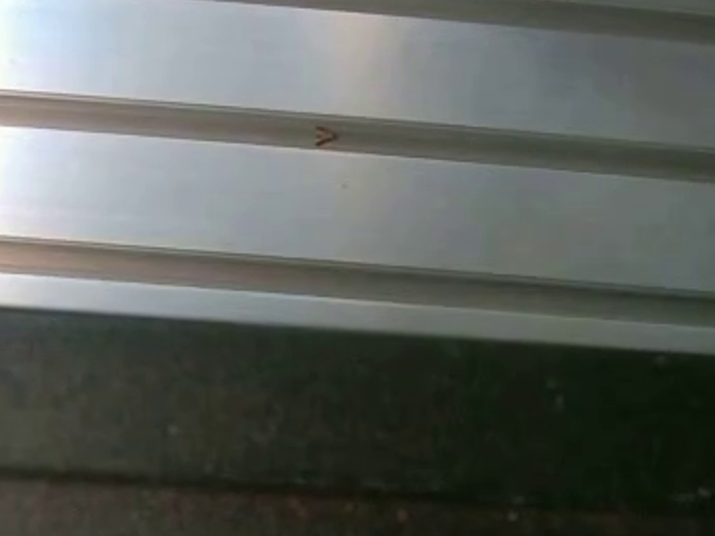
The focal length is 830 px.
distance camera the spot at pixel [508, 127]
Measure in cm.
23.2 cm

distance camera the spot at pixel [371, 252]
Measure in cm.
22.2 cm

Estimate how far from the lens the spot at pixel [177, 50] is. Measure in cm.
22.9 cm

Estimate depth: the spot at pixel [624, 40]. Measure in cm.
24.1 cm

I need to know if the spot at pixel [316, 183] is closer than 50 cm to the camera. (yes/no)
Yes

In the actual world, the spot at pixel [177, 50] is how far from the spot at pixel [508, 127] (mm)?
92 mm

